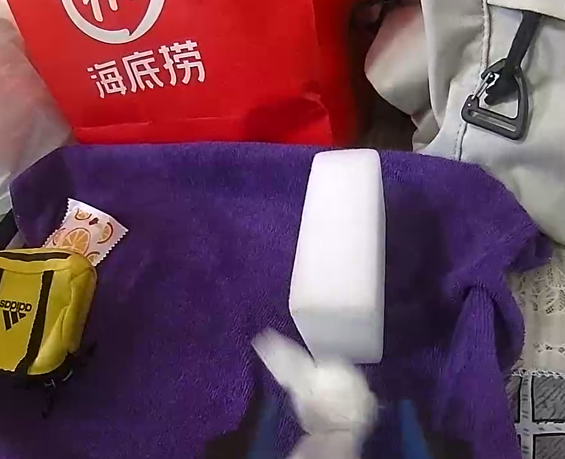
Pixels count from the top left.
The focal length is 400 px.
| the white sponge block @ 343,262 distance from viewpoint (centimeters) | 13.7 |
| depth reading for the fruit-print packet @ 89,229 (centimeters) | 25.6 |
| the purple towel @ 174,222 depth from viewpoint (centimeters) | 25.0 |
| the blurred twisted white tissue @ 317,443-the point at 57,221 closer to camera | blurred twisted white tissue @ 317,443 |
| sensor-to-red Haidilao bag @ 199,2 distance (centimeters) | 18.4 |
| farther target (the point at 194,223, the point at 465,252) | point at 194,223 |
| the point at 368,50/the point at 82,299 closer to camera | point at 82,299 |
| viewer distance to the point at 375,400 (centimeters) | 14.1 |
